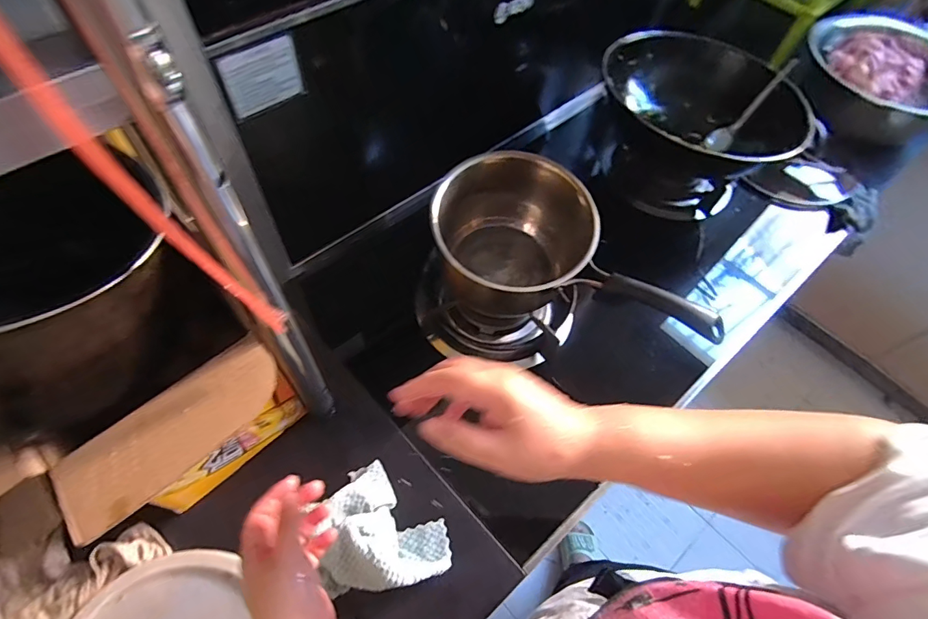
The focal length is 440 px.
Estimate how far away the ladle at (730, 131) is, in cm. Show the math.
Edge pixels: (703, 147), (798, 60)
Real size: about 21.5 cm
Apparent size = sqrt((798 - 703)^2 + (147 - 60)^2) = 129 px
Distance = focal length * real size / apparent size = 440 * 21.5 / 129 = 73.3 cm
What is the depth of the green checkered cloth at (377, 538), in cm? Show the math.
Edge pixels: (380, 460), (380, 592)
Real size: about 14.5 cm
Apparent size = 592 - 460 = 132 px
Distance = focal length * real size / apparent size = 440 * 14.5 / 132 = 48.3 cm
